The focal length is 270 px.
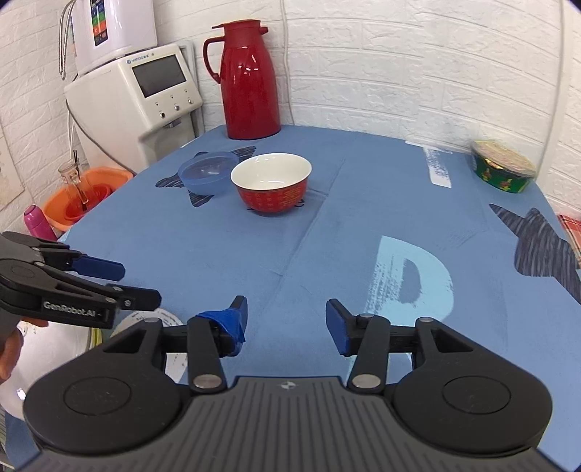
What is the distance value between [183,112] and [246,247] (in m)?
0.531

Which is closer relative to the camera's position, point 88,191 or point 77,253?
point 77,253

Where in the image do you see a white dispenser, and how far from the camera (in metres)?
[134,98], 0.511 metres

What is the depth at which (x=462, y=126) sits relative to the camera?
19.25 inches

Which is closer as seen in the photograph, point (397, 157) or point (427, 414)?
point (427, 414)

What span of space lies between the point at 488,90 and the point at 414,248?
1.478 ft

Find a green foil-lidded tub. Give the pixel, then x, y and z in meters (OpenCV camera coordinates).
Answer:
(504, 171), at (0.388, -0.120, 0.367)

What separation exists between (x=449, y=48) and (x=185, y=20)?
0.696 meters

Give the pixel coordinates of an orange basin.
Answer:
(56, 209)

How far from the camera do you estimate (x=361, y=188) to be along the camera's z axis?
40.9 centimetres

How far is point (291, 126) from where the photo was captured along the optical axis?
663 millimetres

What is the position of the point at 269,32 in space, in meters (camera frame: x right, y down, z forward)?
(-0.051, -0.500, 0.521)

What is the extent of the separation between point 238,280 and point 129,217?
0.248 metres

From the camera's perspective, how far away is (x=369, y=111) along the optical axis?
0.570m

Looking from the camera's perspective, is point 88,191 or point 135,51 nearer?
point 135,51

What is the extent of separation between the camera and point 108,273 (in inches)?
8.69

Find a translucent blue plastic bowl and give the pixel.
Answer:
[208,176]

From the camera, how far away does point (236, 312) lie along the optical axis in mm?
111

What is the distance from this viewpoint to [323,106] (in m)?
0.607

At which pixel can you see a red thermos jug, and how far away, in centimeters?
(251,80), 52.9 centimeters

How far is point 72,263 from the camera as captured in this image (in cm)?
18.5

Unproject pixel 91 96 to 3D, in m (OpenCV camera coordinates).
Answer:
(-0.574, -0.408, 0.542)
